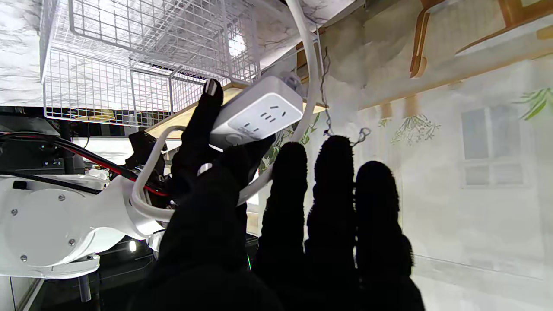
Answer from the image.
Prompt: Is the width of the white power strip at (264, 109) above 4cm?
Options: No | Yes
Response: Yes

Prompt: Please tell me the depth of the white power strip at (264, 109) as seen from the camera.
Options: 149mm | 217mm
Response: 217mm

